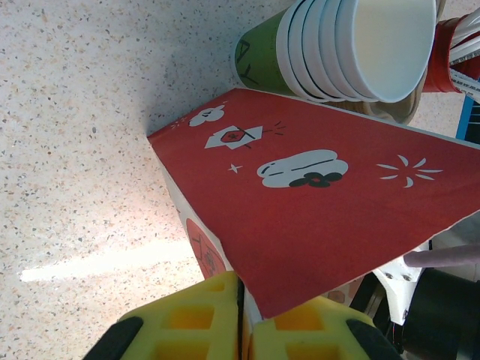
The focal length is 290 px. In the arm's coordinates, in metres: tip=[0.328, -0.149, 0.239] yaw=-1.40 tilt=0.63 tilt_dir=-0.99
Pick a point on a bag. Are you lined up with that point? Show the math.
Bag: at (315, 202)
Where the gripper would land if lowered straight down: (113, 169)
Gap right in the picture ≈ 0.026 m
Gap up in the picture ≈ 0.025 m (measured parallel to the ground, though from here the point appears below the landing spot)
Picture right, in the arm's axes = (cos(yaw), sin(yaw)) = (cos(-1.40), sin(-1.40)) = (0.170, -0.985)
Picture up, in the arm's axes = (-sin(yaw), cos(yaw)) = (0.985, 0.170)
Move = gap right × picture right + gap up × picture up = 0.026 × (0.170, -0.985) + 0.025 × (0.985, 0.170) = (0.029, -0.021) m
New position = tip + move = (0.328, -0.149) + (0.029, -0.021) = (0.357, -0.170) m
Distance to move = √(0.029² + (-0.021)²) = 0.036 m
Lined up (within 0.02 m)? 0.036 ≥ 0.02, so no
